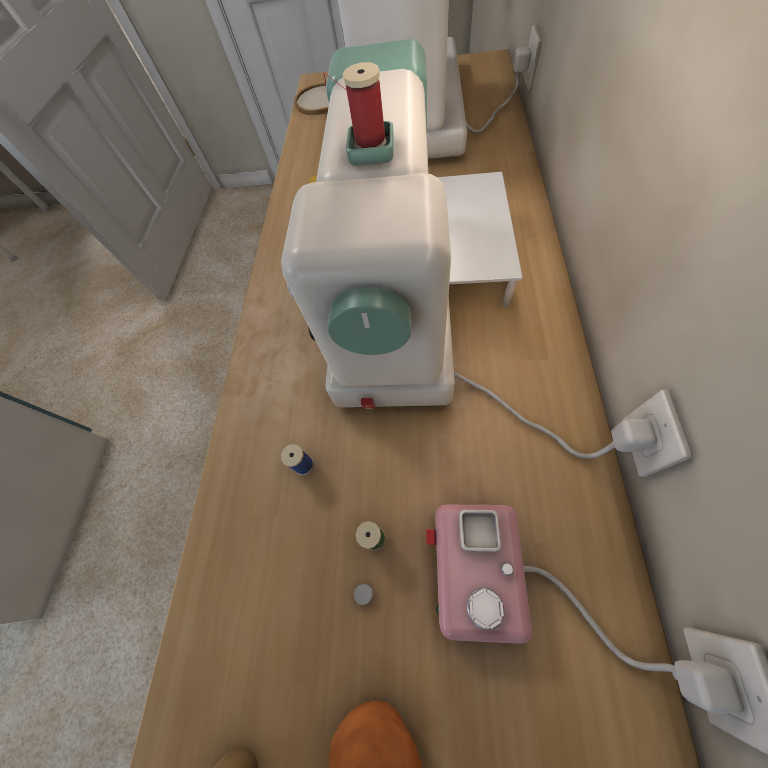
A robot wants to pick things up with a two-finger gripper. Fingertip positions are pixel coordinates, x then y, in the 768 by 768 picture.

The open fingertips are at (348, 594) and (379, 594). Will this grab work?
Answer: Yes

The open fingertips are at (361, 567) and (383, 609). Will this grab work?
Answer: No

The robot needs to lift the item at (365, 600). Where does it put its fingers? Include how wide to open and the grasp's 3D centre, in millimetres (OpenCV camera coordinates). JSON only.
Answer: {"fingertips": [[358, 575], [369, 613]], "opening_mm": 42, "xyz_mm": [-23, 243, 419]}

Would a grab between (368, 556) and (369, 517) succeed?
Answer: Yes

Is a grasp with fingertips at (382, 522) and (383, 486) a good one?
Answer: No

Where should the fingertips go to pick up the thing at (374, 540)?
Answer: [[362, 557], [380, 516]]

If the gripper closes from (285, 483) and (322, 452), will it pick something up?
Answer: Yes

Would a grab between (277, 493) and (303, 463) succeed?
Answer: No

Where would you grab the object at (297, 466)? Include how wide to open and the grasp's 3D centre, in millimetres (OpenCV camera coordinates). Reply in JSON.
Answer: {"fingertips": [[286, 476], [311, 447]], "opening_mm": 48, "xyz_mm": [-111, 102, 476]}

